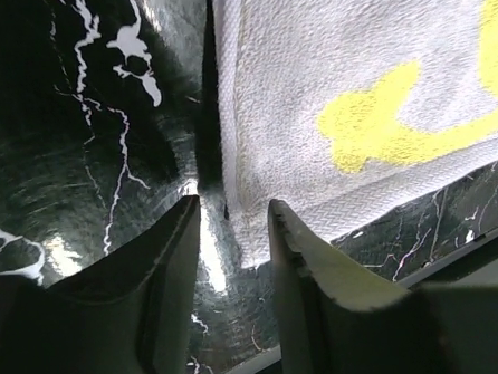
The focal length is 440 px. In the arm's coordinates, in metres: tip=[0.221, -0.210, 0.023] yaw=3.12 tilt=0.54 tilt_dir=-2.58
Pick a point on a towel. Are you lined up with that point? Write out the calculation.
Towel: at (405, 25)
Spot straight below the gripper: (222, 195)
Error right in the image ≈ 0.071 m
Error up in the image ≈ 0.054 m
Image right, in the arm's axes = (cos(yaw), sin(yaw)) = (cos(3.12), sin(3.12)) = (-1.000, 0.022)
Image up, in the arm's axes = (-sin(yaw), cos(yaw)) = (-0.022, -1.000)
Move = error right × image right + error up × image up = 0.071 × (-1.000, 0.022) + 0.054 × (-0.022, -1.000) = (-0.072, -0.052) m
Target = tip + move = (0.221, -0.210) + (-0.072, -0.052) = (0.149, -0.262) m
Distance to move = √((-0.072)² + (-0.052)²) = 0.089 m
Lined up (within 0.02 m)? 0.089 ≥ 0.02, so no
